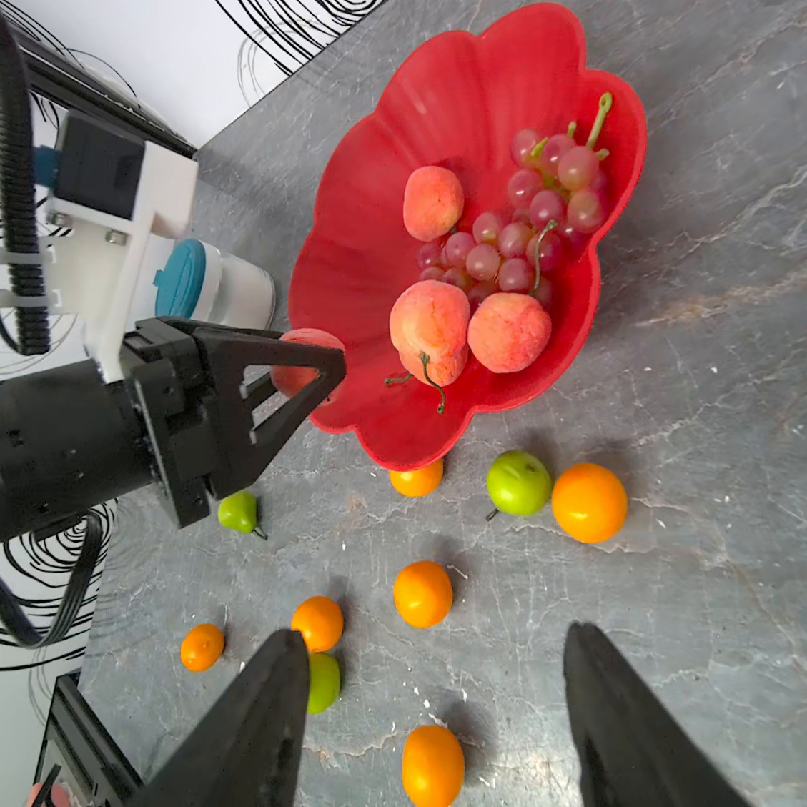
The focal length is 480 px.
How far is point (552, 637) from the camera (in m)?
0.232
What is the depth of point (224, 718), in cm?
6.9
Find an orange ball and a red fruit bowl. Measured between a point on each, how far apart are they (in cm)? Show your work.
Orange ball: pixel (422, 590), depth ≈ 25.4 cm
Red fruit bowl: pixel (474, 87), depth ≈ 30.3 cm
Difference across the image ≈ 27.9 cm
Depth difference = 30.3 − 25.4 = 4.9 cm
Distance = √(difference across the image² + depth difference²) = √(27.9² + 4.9²) = 28.3 cm
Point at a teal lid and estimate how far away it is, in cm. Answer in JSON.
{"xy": [179, 281], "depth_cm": 42.8}
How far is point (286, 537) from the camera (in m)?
0.385
